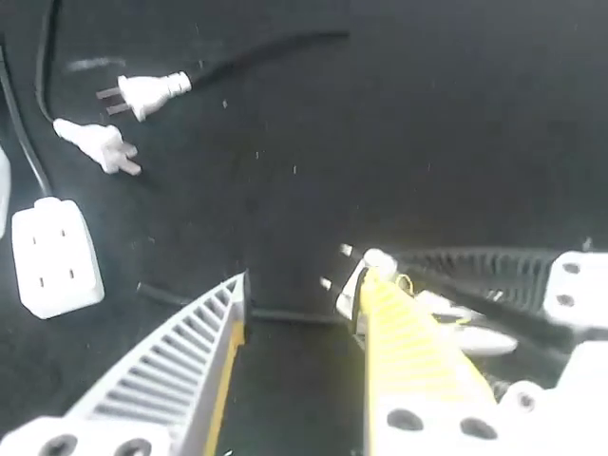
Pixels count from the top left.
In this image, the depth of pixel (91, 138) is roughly 22.5 centimetres.
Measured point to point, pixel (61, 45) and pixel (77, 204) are 11.5 centimetres apart.
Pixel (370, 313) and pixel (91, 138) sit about 18.4 centimetres from each other.
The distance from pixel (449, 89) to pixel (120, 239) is 24.6 centimetres.
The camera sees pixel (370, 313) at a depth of 10.6 centimetres.
